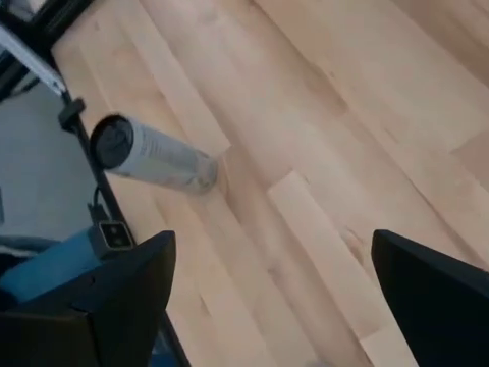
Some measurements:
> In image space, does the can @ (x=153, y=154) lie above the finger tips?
yep
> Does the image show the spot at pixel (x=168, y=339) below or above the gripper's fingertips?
below
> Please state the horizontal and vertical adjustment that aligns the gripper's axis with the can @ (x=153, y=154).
0.102 metres left, 0.028 metres down
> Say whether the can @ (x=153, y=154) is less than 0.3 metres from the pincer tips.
yep
